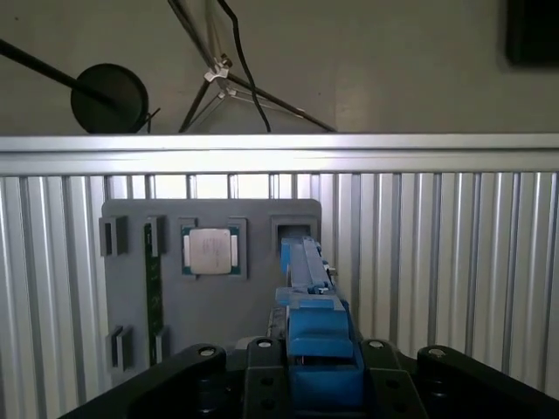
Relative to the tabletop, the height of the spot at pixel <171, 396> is 25 cm.
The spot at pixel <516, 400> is 26 cm above the tabletop.
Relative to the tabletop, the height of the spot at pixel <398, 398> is 26 cm.
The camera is 33 cm above the tabletop.
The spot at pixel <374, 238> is 0 cm above the tabletop.
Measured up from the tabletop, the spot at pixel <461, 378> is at 24 cm.
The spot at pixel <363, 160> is 0 cm above the tabletop.
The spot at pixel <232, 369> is 24 cm above the tabletop.
